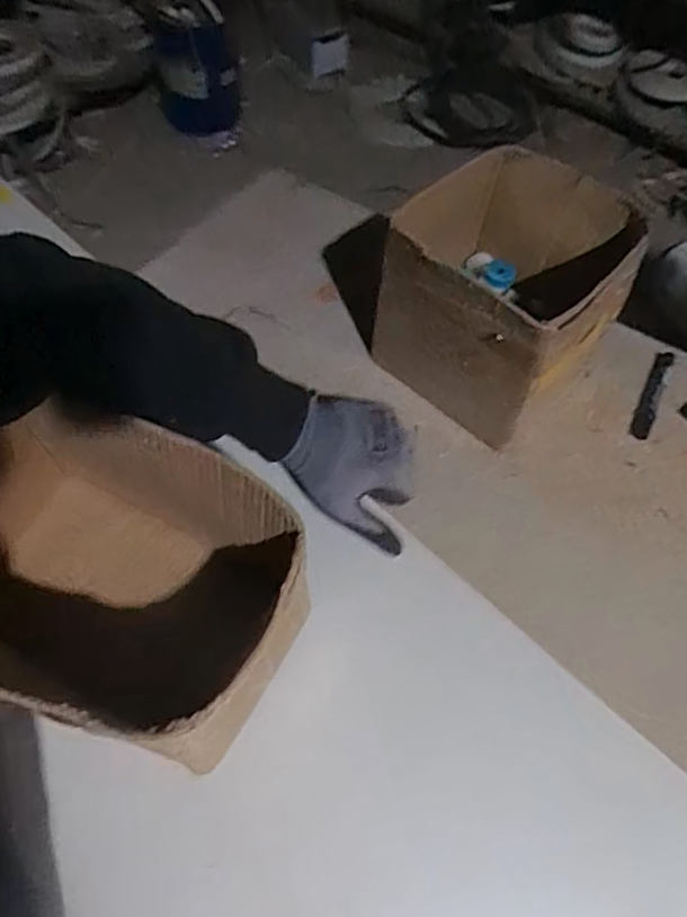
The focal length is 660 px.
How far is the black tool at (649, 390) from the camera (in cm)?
72.3
